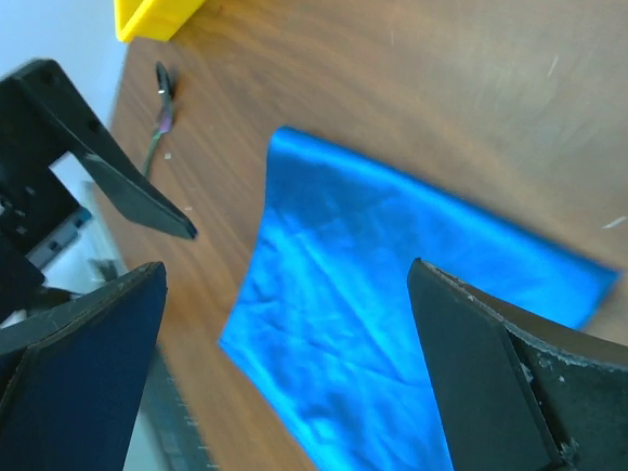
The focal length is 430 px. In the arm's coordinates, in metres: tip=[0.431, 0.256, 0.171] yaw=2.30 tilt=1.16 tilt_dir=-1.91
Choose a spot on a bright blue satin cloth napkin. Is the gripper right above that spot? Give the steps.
Bright blue satin cloth napkin: at (321, 329)
Spot straight below the gripper: (470, 258)
Error right in the image ≈ -0.128 m
Error up in the image ≈ -0.061 m
Image right, in the arm's axes = (cos(yaw), sin(yaw)) = (cos(2.30), sin(2.30)) = (-0.666, 0.746)
Image up, in the arm's axes = (-sin(yaw), cos(yaw)) = (-0.746, -0.666)
Move = error right · image right + error up · image up = -0.128 · (-0.666, 0.746) + (-0.061) · (-0.746, -0.666) = (0.131, -0.055) m
Target = tip + move = (0.431, 0.256) + (0.131, -0.055) = (0.562, 0.201) m
Distance to move = √(0.131² + (-0.055)²) = 0.142 m
Lined up (within 0.02 m)? 0.142 ≥ 0.02, so no
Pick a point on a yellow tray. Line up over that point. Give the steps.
Yellow tray: at (153, 10)
Spot straight below the gripper: (470, 258)
Error right in the image ≈ -0.321 m
Error up in the image ≈ 0.263 m
Image right, in the arm's axes = (cos(yaw), sin(yaw)) = (cos(2.30), sin(2.30)) = (-0.666, 0.746)
Image up, in the arm's axes = (-sin(yaw), cos(yaw)) = (-0.746, -0.666)
Move = error right · image right + error up · image up = -0.321 · (-0.666, 0.746) + 0.263 · (-0.746, -0.666) = (0.018, -0.415) m
Target = tip + move = (0.431, 0.256) + (0.018, -0.415) = (0.449, -0.159) m
Distance to move = √(0.018² + (-0.415)²) = 0.415 m
Lined up already (within 0.02 m)? 0.415 ≥ 0.02, so no
